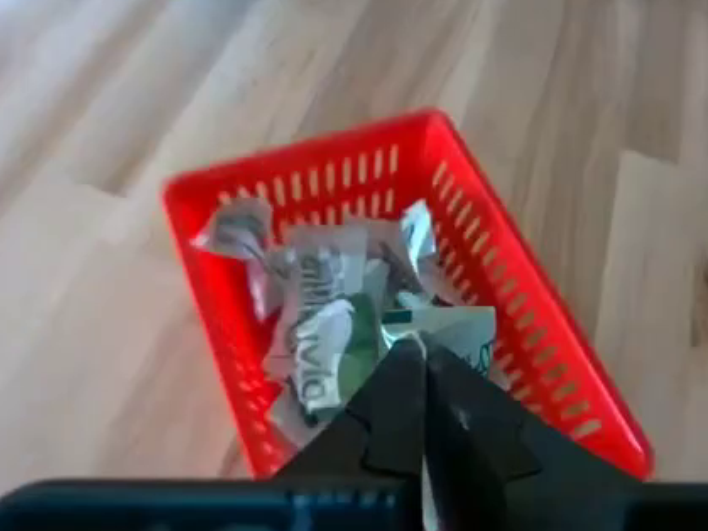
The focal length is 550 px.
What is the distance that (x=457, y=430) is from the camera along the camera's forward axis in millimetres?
75

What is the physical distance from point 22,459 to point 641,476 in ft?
0.703

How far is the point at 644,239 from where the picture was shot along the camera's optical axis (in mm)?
276

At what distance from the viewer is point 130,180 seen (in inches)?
10.56

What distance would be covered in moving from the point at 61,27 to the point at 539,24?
0.945 feet

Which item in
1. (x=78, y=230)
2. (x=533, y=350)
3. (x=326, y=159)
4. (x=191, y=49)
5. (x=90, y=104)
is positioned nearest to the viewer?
(x=533, y=350)

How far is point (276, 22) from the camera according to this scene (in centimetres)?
33.1

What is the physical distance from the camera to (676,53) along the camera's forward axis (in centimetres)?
35.1

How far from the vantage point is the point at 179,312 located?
0.238m

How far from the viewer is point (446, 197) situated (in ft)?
0.728

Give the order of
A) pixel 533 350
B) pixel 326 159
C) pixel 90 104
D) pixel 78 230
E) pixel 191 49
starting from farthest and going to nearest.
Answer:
1. pixel 191 49
2. pixel 90 104
3. pixel 78 230
4. pixel 326 159
5. pixel 533 350

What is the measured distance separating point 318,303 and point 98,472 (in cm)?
10.3

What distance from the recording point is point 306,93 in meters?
0.305

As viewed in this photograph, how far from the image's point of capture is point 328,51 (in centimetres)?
32.3

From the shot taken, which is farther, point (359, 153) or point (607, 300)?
point (607, 300)

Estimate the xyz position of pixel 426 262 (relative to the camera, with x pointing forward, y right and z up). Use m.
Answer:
(0.212, 0.028, 0.001)

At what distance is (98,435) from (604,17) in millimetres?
384

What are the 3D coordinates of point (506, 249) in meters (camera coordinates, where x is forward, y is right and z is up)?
(0.198, 0.056, 0.006)

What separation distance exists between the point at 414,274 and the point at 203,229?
0.080 metres

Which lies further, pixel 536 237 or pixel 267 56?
pixel 267 56

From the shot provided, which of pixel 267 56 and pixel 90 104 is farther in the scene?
pixel 267 56

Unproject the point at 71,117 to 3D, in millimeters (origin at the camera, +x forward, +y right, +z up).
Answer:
(284, -143, 75)

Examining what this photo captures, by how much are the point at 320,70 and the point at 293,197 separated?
125 millimetres
